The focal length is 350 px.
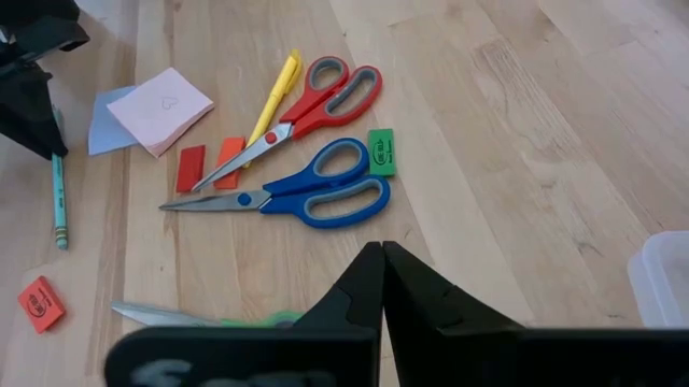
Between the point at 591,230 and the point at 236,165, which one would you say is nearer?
the point at 591,230

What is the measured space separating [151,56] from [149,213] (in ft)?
0.685

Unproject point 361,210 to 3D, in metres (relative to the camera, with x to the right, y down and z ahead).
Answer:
(0.011, 0.011, 0.259)

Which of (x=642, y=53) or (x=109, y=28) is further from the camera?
(x=109, y=28)

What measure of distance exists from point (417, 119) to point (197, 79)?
237mm

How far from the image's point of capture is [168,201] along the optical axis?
30.2 cm

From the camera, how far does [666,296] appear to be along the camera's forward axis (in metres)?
0.205

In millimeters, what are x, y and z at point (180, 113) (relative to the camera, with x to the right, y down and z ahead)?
(-160, -79, 334)

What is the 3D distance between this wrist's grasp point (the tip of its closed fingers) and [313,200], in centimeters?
16.6

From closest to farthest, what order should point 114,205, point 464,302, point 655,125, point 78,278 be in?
1. point 464,302
2. point 655,125
3. point 78,278
4. point 114,205

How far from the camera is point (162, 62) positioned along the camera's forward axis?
390 millimetres

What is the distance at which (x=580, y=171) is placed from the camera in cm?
25.5

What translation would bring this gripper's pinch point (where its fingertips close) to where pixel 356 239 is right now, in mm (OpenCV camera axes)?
(-3, 14, 150)

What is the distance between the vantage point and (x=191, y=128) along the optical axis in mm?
337

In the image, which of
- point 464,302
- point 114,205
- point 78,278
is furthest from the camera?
point 114,205

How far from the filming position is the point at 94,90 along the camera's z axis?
0.388 m

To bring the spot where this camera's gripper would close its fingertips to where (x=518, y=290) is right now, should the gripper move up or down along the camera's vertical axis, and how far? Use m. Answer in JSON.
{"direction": "down", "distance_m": 0.044}

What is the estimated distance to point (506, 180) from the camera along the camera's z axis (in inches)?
10.29

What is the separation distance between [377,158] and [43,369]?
294 mm

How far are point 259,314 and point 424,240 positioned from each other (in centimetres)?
12.9

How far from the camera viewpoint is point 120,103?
1.122 feet

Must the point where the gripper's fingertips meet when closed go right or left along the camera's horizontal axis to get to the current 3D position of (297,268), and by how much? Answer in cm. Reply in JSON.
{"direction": "left", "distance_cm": 4.7}

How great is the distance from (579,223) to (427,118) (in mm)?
138

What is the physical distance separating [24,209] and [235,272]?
233mm

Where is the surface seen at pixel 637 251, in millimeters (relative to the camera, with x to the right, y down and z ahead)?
(189, 36, 224)

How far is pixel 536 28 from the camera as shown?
32.3cm

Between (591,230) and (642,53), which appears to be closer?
(591,230)
